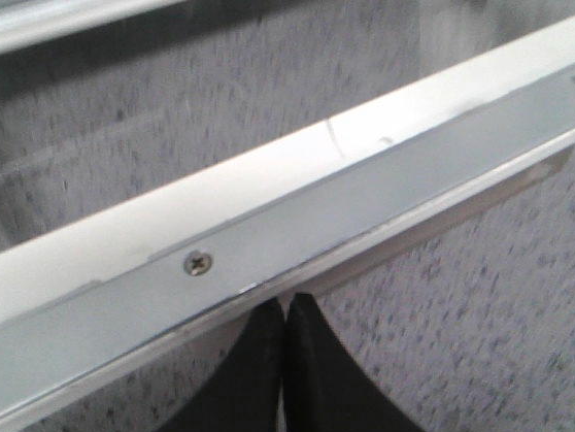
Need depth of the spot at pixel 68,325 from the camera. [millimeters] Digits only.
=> 101
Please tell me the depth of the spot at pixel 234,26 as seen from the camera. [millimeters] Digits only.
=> 245
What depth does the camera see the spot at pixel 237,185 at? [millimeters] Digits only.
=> 120
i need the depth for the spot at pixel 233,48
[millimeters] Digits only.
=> 240
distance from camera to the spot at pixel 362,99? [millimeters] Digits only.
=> 234
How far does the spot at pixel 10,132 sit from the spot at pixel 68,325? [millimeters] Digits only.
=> 145
